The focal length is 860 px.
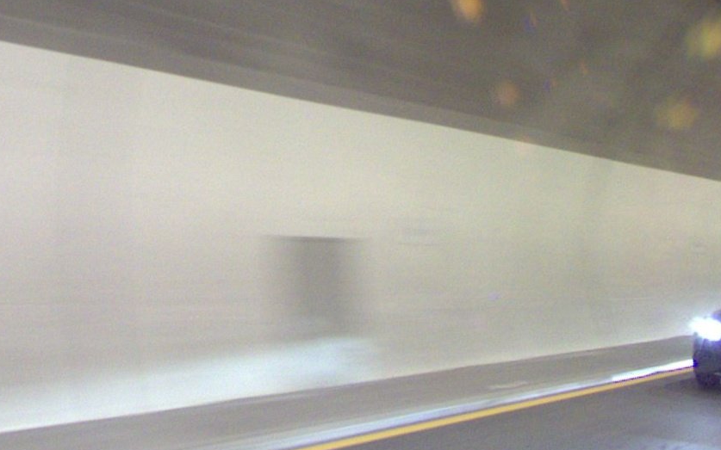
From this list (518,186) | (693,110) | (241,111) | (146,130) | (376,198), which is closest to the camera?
(146,130)

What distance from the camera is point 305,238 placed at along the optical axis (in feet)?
30.8

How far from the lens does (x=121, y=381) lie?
7109mm

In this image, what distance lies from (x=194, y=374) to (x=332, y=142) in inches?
124

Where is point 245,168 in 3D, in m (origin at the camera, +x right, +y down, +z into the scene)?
(-1.17, -0.56, 8.66)

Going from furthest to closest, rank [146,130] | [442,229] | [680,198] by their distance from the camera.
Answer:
[680,198] > [442,229] > [146,130]

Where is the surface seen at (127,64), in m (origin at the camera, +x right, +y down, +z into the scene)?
(-2.02, -1.36, 7.28)

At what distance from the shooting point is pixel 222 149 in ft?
27.6

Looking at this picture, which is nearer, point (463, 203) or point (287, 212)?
point (287, 212)

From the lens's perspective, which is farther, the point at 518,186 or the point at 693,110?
the point at 693,110

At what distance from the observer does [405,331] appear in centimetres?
1057

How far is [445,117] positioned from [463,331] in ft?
8.69

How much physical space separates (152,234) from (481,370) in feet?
16.2

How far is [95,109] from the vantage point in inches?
280

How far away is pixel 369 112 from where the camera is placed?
33.2ft

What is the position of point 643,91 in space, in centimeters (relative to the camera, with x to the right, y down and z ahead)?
(434, -202, 1496)

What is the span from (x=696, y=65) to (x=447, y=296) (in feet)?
22.8

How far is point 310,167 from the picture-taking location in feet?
31.1

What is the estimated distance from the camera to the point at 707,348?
1093cm

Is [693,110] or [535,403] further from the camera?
[693,110]

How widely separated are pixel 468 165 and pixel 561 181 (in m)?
2.67

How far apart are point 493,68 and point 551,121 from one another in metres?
2.10

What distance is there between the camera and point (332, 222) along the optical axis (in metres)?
9.76
